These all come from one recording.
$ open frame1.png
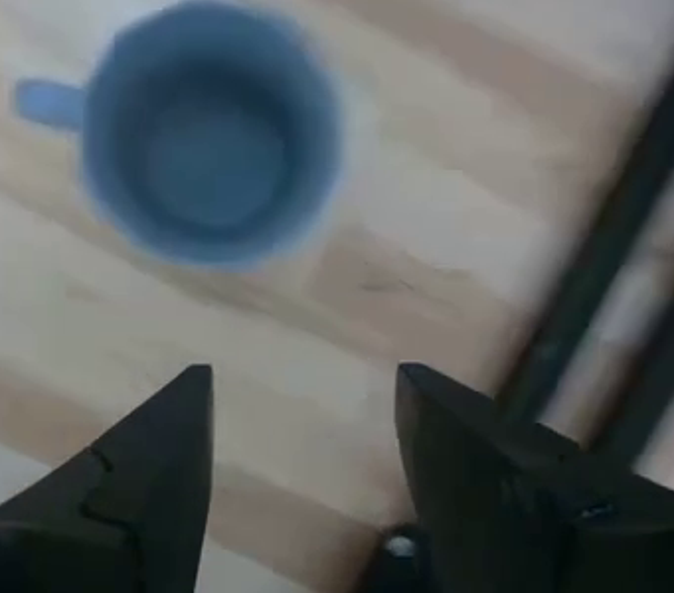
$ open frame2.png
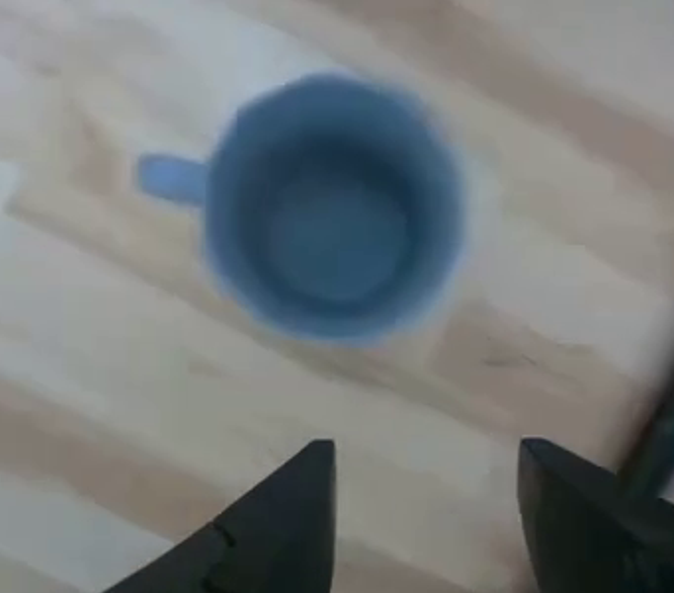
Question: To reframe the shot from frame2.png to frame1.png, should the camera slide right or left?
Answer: right

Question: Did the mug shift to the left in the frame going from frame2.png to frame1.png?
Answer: yes

